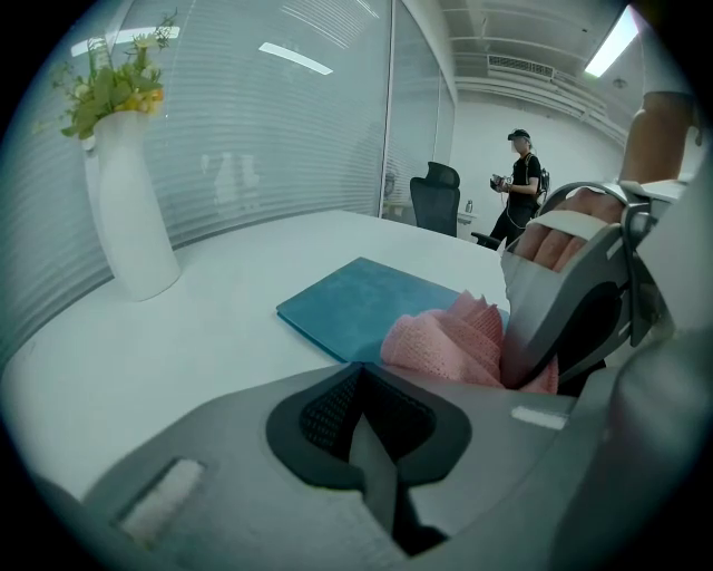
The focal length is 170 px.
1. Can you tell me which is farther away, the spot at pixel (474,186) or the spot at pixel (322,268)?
the spot at pixel (474,186)
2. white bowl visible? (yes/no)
no
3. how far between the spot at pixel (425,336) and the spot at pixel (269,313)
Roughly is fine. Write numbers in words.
six inches
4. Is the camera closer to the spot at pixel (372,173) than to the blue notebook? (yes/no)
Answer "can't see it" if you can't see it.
no
